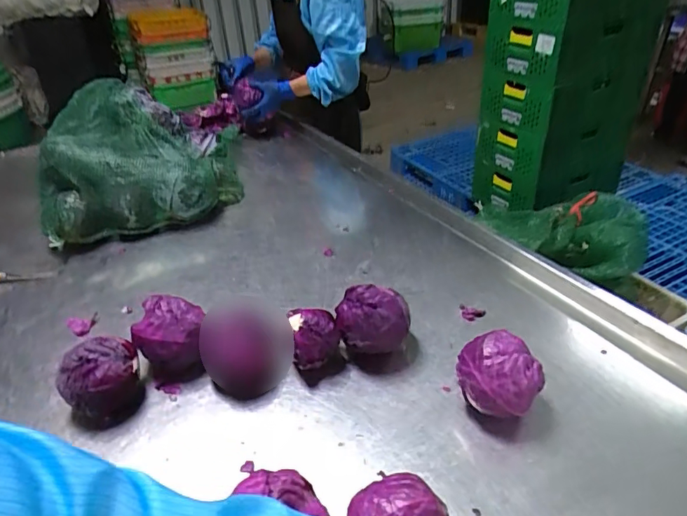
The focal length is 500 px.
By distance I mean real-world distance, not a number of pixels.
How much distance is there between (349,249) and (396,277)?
16.7 cm

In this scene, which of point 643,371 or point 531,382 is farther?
point 643,371

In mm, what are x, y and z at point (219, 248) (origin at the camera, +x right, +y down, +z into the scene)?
(-283, -22, 1136)

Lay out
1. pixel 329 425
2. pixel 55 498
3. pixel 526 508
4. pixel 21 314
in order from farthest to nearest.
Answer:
pixel 21 314 → pixel 329 425 → pixel 526 508 → pixel 55 498

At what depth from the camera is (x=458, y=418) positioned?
0.70 m

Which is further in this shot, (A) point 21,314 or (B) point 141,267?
(B) point 141,267

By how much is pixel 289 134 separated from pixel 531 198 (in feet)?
3.66

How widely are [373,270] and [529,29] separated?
1.32m

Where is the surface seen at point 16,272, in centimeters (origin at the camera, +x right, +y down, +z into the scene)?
(-67.6, 3.0, 102.7)

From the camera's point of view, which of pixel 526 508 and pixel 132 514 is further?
pixel 526 508

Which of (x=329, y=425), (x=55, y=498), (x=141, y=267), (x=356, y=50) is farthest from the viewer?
(x=356, y=50)

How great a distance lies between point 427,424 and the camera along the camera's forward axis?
27.55 inches

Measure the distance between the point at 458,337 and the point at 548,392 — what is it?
0.529ft

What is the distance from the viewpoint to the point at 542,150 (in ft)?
6.44

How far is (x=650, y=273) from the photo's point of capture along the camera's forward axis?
181.3cm

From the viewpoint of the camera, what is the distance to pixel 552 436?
0.67 metres

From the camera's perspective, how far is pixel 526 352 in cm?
65.6

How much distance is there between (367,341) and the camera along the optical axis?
29.58 inches

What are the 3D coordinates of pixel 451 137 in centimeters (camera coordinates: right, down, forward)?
(55.0, -61.4, 253.8)

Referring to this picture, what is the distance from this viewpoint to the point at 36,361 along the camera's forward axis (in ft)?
2.69

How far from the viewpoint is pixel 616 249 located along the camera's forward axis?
1335 mm

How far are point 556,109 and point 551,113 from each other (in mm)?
23

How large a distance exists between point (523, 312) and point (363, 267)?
0.31 metres
